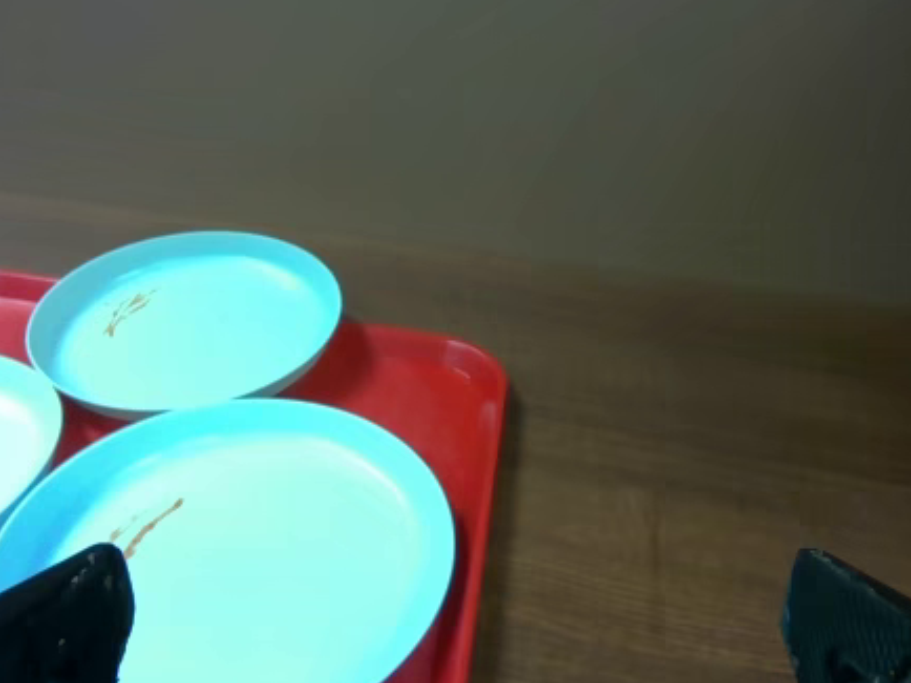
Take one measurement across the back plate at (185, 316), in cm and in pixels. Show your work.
True span ≈ 18.3 cm
Opposite edges: (27, 349), (341, 291)
Span in pixels = √((341 − 27)² + (349 − 291)²) = 319 px
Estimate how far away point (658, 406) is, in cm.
43.1
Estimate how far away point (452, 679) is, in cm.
25.3
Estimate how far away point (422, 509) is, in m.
0.316
